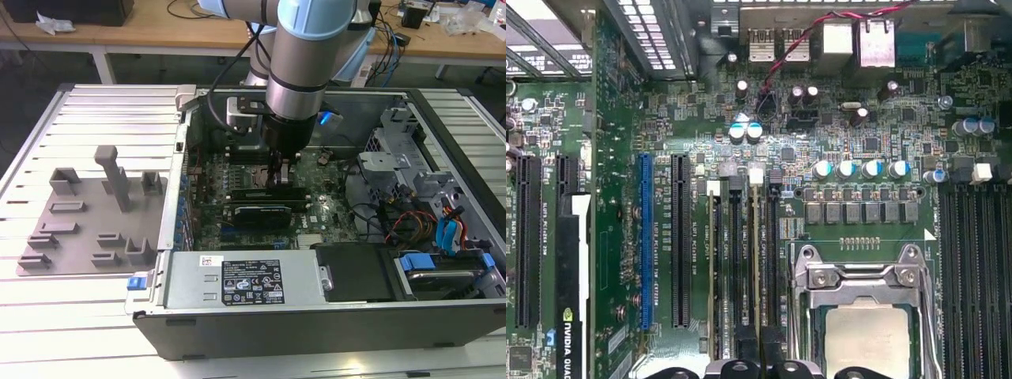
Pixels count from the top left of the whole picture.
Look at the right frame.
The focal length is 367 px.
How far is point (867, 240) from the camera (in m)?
0.195
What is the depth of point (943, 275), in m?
0.195
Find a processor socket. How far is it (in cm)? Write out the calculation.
Pixel: (866, 318)
Edge pixels: (825, 338), (908, 340)
Apparent size = √((908 − 825)² + (340 − 338)²) = 83 px
True size ≈ 4.3 cm
Depth = focal length × true size ÷ apparent size = 367 × 4.3 ÷ 83 = 19.0 cm
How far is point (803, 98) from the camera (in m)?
0.193
